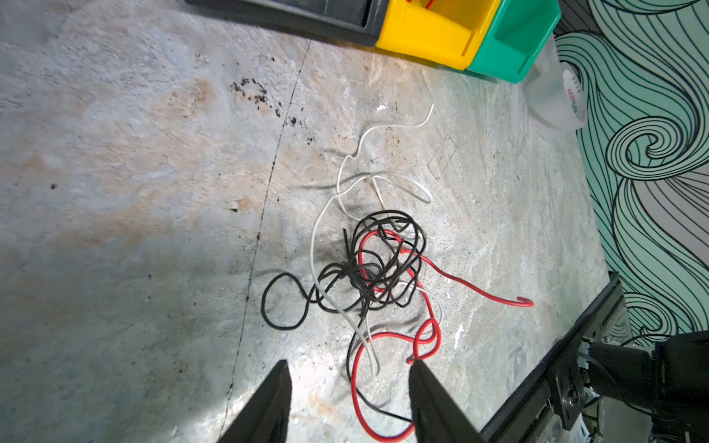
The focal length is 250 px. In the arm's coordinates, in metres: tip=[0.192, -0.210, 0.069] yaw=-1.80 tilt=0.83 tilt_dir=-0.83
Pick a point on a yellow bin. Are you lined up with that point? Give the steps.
Yellow bin: pixel (439, 34)
Going straight down, the gripper lands at: (288, 338)
Offset right in the picture: about 0.105 m
Offset up in the picture: about 0.219 m
Picture right, in the arm's axes = (cos(yaw), sin(yaw)) = (cos(-1.80), sin(-1.80)) = (-0.227, -0.974)
Picture up, in the arm's axes = (-sin(yaw), cos(yaw)) = (0.974, -0.227)
Move = offset right * picture right + offset up * picture up = 0.105 * (-0.227, -0.974) + 0.219 * (0.974, -0.227) = (0.189, -0.152) m
Goal = tip + move = (0.192, -0.210) + (0.189, -0.152) = (0.381, -0.362) m
Length of the move = sqrt(0.189^2 + (-0.152)^2) = 0.243 m
Lined up (within 0.02 m)? 0.243 >= 0.02, so no
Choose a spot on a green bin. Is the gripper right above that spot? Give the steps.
Green bin: pixel (525, 20)
Going straight down, the gripper lands at: (288, 338)
Offset right in the picture: about 0.253 m
Offset up in the picture: about 0.309 m
Picture right, in the arm's axes = (cos(yaw), sin(yaw)) = (cos(-1.80), sin(-1.80)) = (-0.227, -0.974)
Picture up, in the arm's axes = (-sin(yaw), cos(yaw)) = (0.974, -0.227)
Move = offset right * picture right + offset up * picture up = 0.253 * (-0.227, -0.974) + 0.309 * (0.974, -0.227) = (0.244, -0.317) m
Goal = tip + move = (0.192, -0.210) + (0.244, -0.317) = (0.436, -0.527) m
Length of the move = sqrt(0.244^2 + (-0.317)^2) = 0.400 m
Lined up (within 0.02 m)? 0.400 >= 0.02, so no
